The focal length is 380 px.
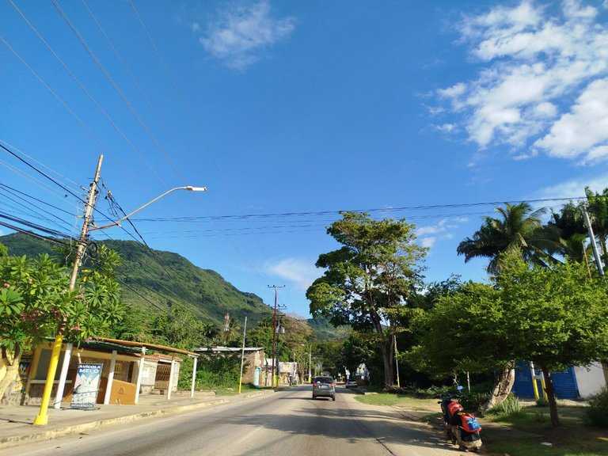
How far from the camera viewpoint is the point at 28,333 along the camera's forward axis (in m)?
11.5

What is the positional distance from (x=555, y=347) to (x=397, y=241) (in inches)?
1134

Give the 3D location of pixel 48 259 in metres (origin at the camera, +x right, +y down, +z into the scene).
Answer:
(-7.80, 0.96, 11.72)

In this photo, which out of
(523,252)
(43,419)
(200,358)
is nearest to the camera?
(43,419)

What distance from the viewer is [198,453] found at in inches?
326

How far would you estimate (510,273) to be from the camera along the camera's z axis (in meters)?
11.5

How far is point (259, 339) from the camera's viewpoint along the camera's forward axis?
77688 millimetres

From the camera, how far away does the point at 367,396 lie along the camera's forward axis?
3462 centimetres

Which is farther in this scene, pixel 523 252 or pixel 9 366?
pixel 523 252

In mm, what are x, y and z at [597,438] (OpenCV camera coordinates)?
(7513, 5404, 9820)

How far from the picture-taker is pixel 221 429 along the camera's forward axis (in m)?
12.2

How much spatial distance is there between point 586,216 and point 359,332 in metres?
25.4

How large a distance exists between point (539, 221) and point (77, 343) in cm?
3609

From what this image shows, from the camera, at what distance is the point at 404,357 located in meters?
30.0

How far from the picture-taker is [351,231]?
39125 mm

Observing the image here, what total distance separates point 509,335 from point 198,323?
46313mm

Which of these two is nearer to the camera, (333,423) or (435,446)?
(435,446)

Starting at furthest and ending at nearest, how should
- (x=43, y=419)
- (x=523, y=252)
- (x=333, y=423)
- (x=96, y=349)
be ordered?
1. (x=523, y=252)
2. (x=96, y=349)
3. (x=333, y=423)
4. (x=43, y=419)

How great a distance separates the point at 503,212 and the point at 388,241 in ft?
35.4

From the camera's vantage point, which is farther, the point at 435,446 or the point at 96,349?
the point at 96,349

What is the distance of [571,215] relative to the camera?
34.1 meters

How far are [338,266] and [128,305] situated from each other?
19192mm

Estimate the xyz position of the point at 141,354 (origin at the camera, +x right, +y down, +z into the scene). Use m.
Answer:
(-9.69, 7.52, 22.83)
